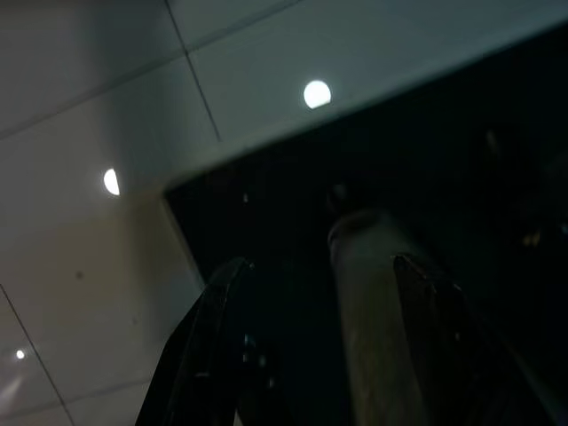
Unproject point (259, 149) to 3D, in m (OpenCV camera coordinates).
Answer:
(-0.048, -0.111, 0.639)

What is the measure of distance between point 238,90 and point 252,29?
100 millimetres

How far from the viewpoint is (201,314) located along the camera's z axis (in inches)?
3.23

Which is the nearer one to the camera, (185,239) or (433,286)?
(433,286)

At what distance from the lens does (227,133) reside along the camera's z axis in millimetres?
635

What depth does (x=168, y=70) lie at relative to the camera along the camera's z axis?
619 mm

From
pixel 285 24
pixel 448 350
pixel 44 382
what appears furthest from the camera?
pixel 44 382

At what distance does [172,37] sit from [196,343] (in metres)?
0.641

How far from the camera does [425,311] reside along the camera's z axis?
8.7 cm

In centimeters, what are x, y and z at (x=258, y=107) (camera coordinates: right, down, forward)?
(-4.9, -18.1, 62.5)

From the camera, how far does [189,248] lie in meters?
0.680

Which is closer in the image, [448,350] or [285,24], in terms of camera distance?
[448,350]

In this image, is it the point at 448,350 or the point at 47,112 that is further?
the point at 47,112

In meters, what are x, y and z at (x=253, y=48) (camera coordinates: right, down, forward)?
(-0.057, -0.276, 0.607)

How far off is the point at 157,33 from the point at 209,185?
26.8 cm

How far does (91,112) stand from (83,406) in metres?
0.670

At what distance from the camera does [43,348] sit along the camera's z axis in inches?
30.97

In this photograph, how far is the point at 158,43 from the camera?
0.609m

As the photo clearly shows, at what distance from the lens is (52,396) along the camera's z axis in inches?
32.88

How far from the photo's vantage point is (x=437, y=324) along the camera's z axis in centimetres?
8.1

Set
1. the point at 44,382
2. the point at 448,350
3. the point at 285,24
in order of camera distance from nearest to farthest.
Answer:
the point at 448,350 < the point at 285,24 < the point at 44,382

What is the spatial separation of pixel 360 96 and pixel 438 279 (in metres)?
0.568

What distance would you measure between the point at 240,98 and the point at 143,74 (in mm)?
174
